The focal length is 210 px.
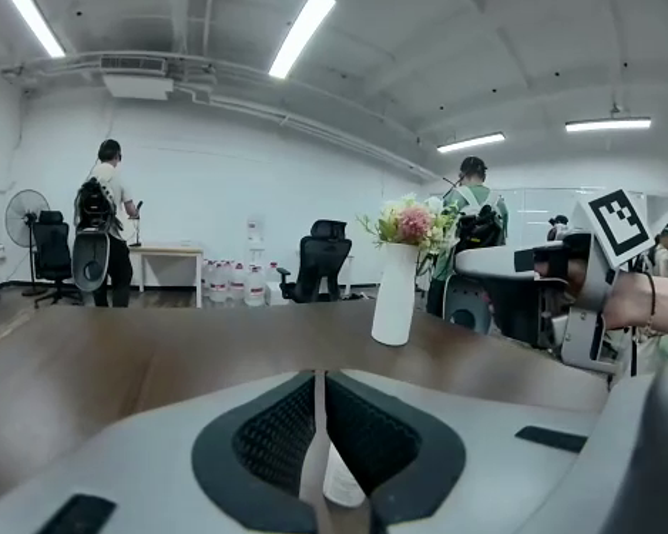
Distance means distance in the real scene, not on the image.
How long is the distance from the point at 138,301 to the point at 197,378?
108.78 inches

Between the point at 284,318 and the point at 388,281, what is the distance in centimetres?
29.4

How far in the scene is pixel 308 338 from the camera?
476 mm

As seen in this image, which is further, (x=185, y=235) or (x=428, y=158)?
(x=428, y=158)

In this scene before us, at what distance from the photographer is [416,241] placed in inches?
16.92

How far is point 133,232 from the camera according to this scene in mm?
2124

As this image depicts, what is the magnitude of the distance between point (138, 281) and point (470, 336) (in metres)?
3.466

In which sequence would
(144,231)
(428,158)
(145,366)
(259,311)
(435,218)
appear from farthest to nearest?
(428,158) > (144,231) > (259,311) > (435,218) > (145,366)

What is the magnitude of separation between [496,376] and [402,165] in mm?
4594

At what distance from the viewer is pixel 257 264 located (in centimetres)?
301.3

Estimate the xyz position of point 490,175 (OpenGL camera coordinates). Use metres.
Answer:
(3.144, 1.801, -3.627)

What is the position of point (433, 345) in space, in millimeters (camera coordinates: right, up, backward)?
(245, -191, -489)

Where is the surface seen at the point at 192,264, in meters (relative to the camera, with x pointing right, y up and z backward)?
(-1.986, 0.038, -2.688)

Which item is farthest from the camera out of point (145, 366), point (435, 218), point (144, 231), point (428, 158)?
point (428, 158)

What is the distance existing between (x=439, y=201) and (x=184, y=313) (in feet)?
2.260

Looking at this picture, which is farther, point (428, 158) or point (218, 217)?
point (428, 158)

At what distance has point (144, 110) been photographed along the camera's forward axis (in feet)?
6.325

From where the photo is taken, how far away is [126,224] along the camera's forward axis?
6.768ft

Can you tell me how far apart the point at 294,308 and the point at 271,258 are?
2.683m

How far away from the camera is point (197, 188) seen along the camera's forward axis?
100.12 inches

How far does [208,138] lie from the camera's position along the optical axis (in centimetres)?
249.5

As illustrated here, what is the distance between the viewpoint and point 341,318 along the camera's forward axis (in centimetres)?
62.7

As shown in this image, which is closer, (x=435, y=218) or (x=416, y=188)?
(x=435, y=218)
